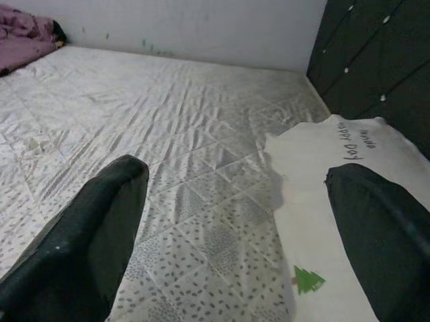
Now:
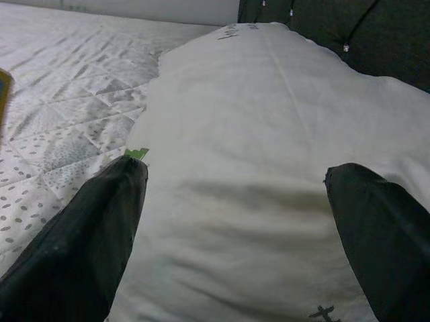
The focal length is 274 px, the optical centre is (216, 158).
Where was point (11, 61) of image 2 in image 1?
[140, 129]
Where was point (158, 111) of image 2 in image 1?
[314, 235]
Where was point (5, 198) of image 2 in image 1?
[196, 284]
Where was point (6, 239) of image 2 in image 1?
out of view
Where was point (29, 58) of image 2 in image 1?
[151, 124]
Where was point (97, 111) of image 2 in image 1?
[224, 190]
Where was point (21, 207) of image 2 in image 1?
[209, 293]
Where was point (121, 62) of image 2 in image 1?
[222, 125]
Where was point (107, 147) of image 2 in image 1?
[244, 232]
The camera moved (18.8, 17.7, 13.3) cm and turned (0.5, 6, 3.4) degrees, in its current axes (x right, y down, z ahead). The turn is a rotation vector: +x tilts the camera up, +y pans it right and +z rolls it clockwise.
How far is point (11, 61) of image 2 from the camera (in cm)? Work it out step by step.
Match in image 1: (140, 129)
Lens distortion: small
Without the rotation = (140, 129) rotated by (-0.5, -6, -3.4) degrees = (107, 136)
Parallax in x = 107 − 11 = 96 px
Pixels from centre = 107 − 216 = -109 px
Depth = (focal length × move right − pixels from centre × move ahead) / parallax = (274 × 18.8 − (-109) × 13.3) / 96 = (5151.2 − (-1449.7)) / 96 = 6600.9 / 96 = 68.8 cm
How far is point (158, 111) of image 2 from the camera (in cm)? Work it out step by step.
Match in image 1: (314, 235)
Lens distortion: small
Without the rotation = (314, 235) rotated by (-0.5, -6, -3.4) degrees = (287, 230)
Parallax in x = 287 − 158 = 129 px
Pixels from centre = 287 − 216 = 71 px
Depth = (focal length × move right − pixels from centre × move ahead) / parallax = (274 × 18.8 − 71 × 13.3) / 129 = (5151.2 − 944.3) / 129 = 4206.9 / 129 = 32.6 cm
